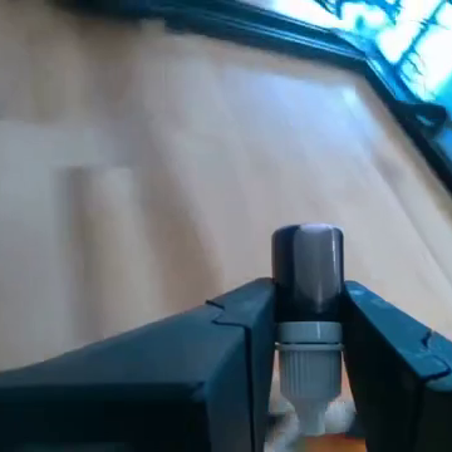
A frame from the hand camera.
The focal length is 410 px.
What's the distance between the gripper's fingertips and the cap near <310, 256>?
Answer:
13 mm.
